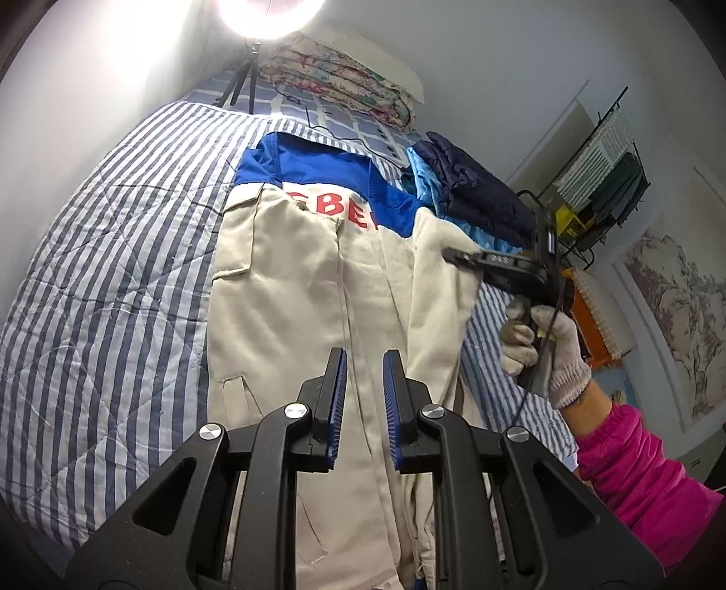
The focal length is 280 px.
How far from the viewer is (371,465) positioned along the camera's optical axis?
216mm

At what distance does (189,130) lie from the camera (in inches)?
16.69

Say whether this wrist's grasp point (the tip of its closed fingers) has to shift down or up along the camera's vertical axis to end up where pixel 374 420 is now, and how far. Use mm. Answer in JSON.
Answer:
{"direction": "down", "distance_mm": 98}

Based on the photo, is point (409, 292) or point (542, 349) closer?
point (542, 349)

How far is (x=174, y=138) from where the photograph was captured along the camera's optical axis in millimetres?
388

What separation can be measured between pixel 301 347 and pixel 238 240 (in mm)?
135

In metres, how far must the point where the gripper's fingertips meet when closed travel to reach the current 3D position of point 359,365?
0.171

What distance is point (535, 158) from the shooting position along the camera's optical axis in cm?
189.0

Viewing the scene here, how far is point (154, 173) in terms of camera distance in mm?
316

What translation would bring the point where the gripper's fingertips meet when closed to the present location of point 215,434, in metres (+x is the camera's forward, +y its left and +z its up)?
(-0.070, 0.039, -0.005)

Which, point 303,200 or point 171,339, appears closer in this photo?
point 171,339

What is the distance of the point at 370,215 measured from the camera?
1.594 feet

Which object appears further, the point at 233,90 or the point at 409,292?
the point at 233,90

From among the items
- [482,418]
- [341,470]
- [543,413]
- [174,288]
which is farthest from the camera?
[543,413]

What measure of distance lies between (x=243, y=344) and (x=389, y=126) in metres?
1.179

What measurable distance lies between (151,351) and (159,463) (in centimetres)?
10.3

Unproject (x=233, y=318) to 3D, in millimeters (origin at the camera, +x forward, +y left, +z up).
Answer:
(242, 120, -30)

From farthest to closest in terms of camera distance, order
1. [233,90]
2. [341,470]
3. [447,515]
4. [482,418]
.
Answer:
[233,90], [482,418], [341,470], [447,515]

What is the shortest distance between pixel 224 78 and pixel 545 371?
4.165 feet

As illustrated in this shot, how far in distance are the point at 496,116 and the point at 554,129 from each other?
651 millimetres

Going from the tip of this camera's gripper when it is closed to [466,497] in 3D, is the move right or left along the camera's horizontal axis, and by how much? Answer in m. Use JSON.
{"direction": "right", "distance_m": 0.022}

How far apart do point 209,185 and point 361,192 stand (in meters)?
0.275

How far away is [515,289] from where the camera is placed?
0.299m

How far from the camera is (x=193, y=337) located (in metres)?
0.232

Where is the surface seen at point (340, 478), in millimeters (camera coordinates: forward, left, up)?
(203, 19, -167)

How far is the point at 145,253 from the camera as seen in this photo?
0.244 m

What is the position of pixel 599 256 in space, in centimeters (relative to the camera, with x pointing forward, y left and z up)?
(241.7, -280.1, 35.5)
